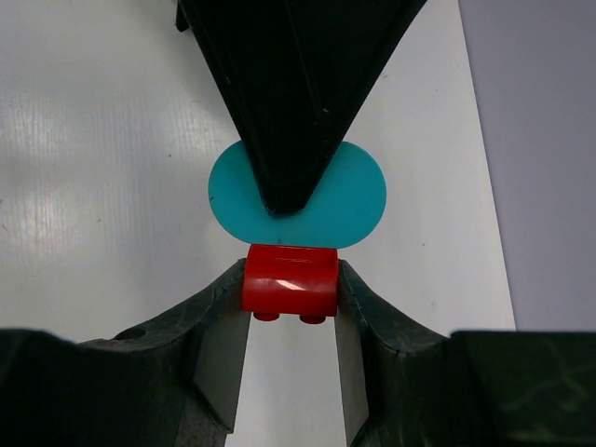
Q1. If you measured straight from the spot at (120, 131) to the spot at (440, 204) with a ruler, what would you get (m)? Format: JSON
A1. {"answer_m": 0.413}

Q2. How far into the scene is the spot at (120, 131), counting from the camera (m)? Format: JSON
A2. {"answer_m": 0.376}

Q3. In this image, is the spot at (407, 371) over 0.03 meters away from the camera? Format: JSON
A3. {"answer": true}

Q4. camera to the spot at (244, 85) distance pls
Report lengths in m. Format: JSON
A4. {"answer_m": 0.105}

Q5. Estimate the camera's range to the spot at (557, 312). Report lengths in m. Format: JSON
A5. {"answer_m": 0.487}

